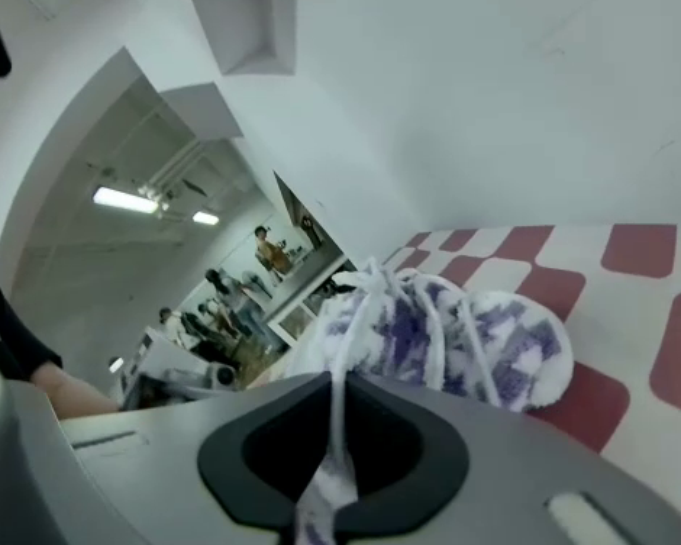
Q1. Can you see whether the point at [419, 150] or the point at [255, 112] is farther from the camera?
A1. The point at [255, 112] sits farther back.

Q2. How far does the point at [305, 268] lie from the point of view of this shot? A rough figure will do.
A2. Its depth is about 183 centimetres.

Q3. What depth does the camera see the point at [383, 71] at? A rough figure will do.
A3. The depth is 30 centimetres.

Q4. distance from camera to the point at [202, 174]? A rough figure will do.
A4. That's 347 centimetres.

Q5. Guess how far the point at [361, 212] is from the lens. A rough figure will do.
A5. About 60 centimetres from the camera.

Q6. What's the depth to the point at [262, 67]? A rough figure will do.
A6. It's 48 centimetres away.

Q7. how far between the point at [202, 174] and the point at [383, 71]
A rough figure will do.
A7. About 439 centimetres apart.

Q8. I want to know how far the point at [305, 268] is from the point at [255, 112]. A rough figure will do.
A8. Looks like 138 centimetres.

